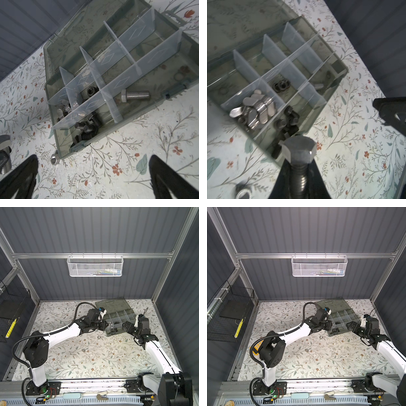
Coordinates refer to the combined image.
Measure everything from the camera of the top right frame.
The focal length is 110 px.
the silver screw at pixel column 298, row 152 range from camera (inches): 3.0
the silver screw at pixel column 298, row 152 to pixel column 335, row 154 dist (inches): 9.7
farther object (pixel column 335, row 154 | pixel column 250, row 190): pixel column 335, row 154
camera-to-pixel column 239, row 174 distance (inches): 7.2
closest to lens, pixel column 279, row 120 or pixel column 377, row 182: pixel column 279, row 120
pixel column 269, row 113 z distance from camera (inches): 8.2
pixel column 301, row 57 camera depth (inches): 12.0
